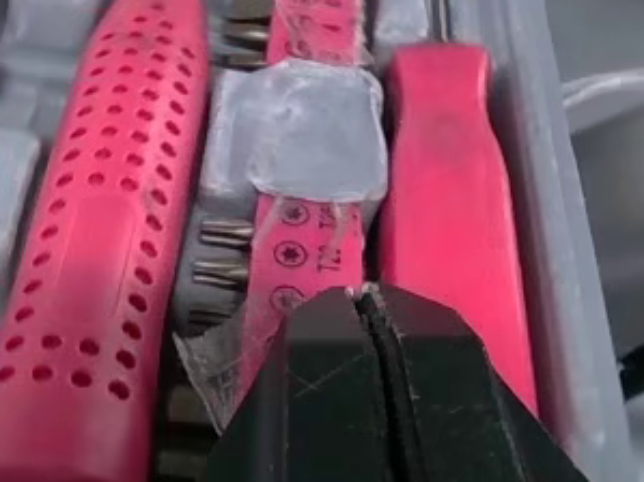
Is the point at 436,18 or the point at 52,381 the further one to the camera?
the point at 436,18

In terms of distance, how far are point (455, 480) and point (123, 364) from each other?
0.057 metres

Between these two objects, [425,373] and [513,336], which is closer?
[425,373]

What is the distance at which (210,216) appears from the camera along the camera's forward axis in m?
0.130

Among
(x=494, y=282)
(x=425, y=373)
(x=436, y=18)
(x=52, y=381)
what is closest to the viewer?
(x=425, y=373)

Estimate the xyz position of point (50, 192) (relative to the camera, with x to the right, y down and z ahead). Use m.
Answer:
(-0.038, -0.007, 0.118)

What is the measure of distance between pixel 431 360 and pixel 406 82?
0.283 feet

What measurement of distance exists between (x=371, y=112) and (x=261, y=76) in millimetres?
20

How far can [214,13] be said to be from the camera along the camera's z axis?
161mm

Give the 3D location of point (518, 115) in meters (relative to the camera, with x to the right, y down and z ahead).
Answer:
(0.034, -0.022, 0.151)

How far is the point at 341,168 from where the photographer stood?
0.133 metres

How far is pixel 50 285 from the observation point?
10.8cm

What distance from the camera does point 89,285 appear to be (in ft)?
0.359

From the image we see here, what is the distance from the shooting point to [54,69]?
14.2 cm

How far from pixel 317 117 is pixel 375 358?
0.234 feet

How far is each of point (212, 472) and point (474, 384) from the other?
23mm

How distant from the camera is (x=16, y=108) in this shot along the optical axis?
13.6 centimetres

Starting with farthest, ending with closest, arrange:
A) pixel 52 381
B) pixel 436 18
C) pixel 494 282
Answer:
pixel 436 18
pixel 494 282
pixel 52 381

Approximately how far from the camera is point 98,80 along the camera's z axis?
0.132m

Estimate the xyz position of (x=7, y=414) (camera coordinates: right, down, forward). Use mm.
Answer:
(-37, 20, 96)

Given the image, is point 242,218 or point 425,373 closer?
point 425,373

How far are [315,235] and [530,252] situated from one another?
0.034m

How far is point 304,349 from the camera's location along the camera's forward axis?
0.250ft
